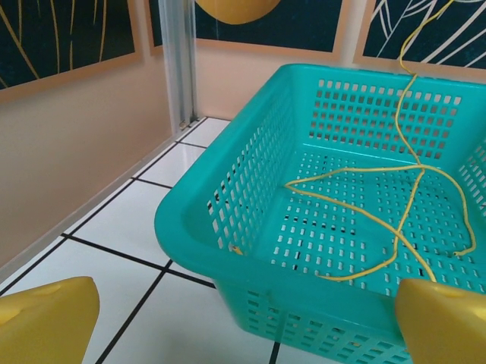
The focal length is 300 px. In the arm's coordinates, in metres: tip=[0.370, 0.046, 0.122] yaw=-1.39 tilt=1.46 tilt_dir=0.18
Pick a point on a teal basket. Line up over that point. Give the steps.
Teal basket: pixel (317, 120)
Where the gripper would land: below the picture
Gap right in the picture ~ 0.101 m
Gap up in the picture ~ 0.320 m
Picture right, in the arm's axes = (cos(yaw), sin(yaw)) = (cos(-1.39), sin(-1.39)) = (0.180, -0.984)
Picture up, in the arm's axes = (-sin(yaw), cos(yaw)) = (0.984, 0.180)
Move = gap right * picture right + gap up * picture up = 0.101 * (0.180, -0.984) + 0.320 * (0.984, 0.180) = (0.333, -0.042) m
Target = tip + move = (0.370, 0.046) + (0.333, -0.042) = (0.703, 0.004) m
Distance to move = sqrt(0.333**2 + (-0.042)**2) = 0.336 m
Lined up before the move (within 0.02 m)? 0.336 >= 0.02, so no
